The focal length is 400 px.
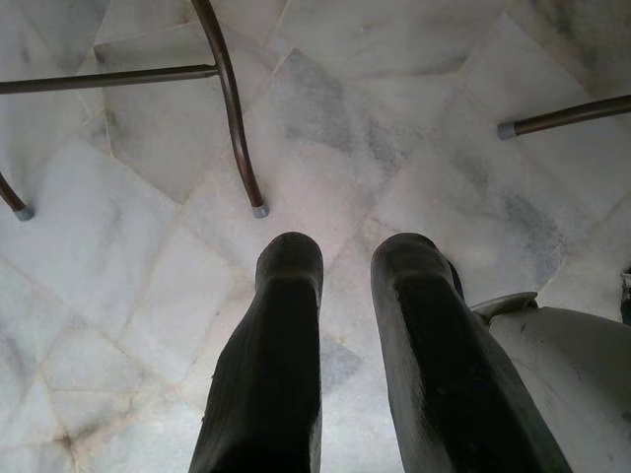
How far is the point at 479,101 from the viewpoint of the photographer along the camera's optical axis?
59.6cm

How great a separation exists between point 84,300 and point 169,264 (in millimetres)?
181

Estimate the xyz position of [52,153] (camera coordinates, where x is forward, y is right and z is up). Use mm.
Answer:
(718, -480, 151)

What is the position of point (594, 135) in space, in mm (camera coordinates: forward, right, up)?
(573, 402, 147)

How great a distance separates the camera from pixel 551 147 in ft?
1.910

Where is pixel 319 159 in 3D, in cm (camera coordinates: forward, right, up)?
(63.4, 0.4, 12.3)

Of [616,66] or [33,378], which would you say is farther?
[33,378]

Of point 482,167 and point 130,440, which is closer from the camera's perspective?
point 482,167

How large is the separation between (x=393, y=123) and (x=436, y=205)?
14.2 cm

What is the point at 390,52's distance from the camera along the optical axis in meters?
0.614

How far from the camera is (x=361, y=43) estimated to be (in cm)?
62.1

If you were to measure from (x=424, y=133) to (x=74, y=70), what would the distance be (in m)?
0.625

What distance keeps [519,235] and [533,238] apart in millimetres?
22

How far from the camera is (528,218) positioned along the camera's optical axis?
1.935 feet

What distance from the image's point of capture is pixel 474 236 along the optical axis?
602mm

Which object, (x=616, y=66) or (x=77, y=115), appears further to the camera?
(x=77, y=115)

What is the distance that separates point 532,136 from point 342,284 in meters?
0.362

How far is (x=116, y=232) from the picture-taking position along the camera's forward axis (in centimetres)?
69.7

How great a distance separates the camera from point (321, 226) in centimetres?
63.6

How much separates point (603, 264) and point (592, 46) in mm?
316

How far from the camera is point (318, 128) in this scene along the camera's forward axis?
24.94 inches
